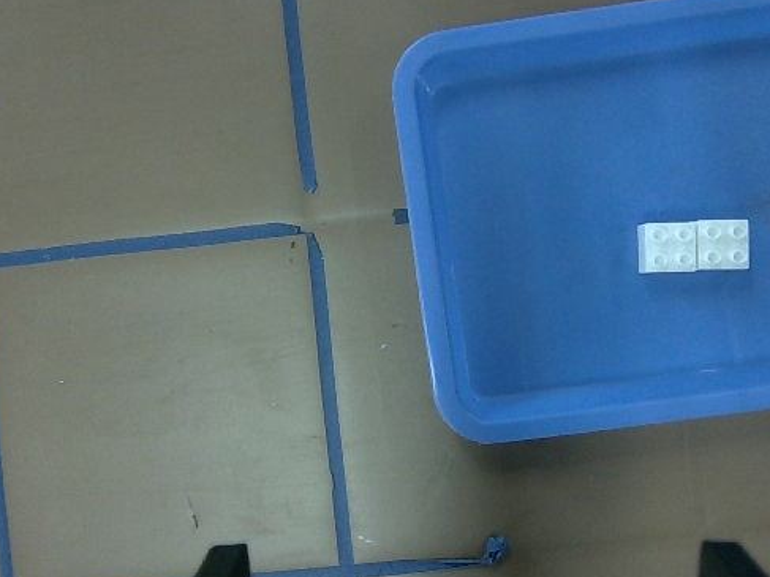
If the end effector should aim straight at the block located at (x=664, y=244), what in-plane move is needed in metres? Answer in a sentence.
The alignment correction needed for the block located at (x=664, y=244) in the gripper frame is 0.142 m to the right and 0.050 m up.
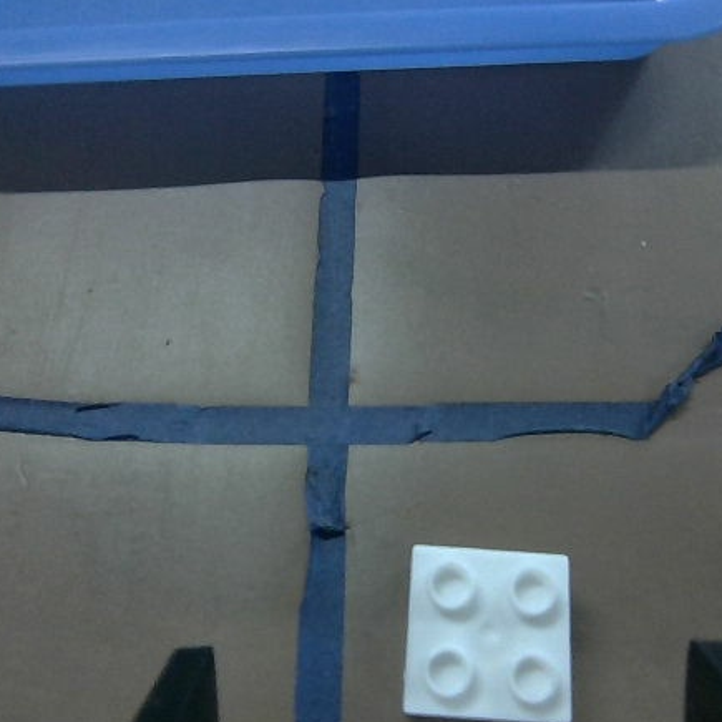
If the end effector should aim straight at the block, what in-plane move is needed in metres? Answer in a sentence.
The alignment correction needed for the block in the gripper frame is 0.007 m to the right and 0.008 m up.
